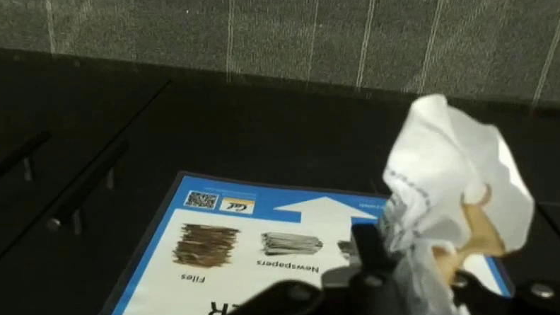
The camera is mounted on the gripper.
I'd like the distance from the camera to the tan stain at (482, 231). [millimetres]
It's roughly 135 millimeters from the lens.
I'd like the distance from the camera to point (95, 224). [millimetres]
It's roughly 431 millimeters from the lens.
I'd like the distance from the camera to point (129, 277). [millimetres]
It's roughly 371 millimeters from the lens.
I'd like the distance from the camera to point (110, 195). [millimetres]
It's roughly 478 millimeters from the lens.
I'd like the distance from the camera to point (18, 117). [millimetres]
It's roughly 624 millimeters from the lens.
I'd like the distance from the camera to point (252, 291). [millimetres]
It's roughly 368 millimeters from the lens.
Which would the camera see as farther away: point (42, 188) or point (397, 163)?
Point (42, 188) is further.
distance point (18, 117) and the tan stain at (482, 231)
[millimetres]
About 613 millimeters apart.
